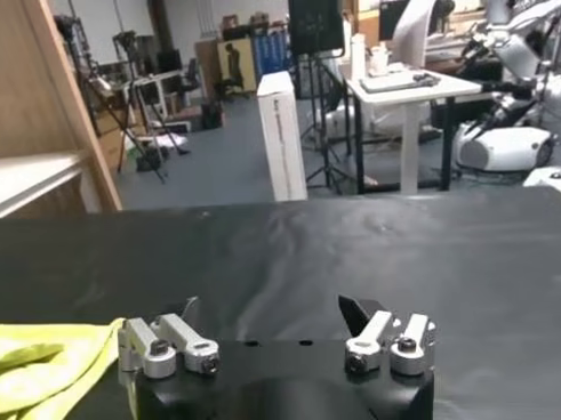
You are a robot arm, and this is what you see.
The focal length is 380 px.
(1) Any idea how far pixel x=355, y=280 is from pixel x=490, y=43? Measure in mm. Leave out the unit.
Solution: 2387
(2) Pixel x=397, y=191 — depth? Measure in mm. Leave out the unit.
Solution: 2434
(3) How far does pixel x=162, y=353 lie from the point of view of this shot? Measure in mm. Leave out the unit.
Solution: 144
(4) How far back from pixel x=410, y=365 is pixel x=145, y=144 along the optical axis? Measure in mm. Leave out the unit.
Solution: 4056
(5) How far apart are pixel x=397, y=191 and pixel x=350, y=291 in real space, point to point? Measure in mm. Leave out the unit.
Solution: 2136
